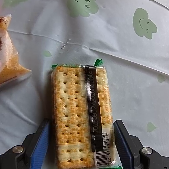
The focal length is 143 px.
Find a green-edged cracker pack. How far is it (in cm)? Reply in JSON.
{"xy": [80, 115], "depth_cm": 10.9}
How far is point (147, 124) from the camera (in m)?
0.135
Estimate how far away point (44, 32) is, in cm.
14.5
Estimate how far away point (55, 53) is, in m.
0.139
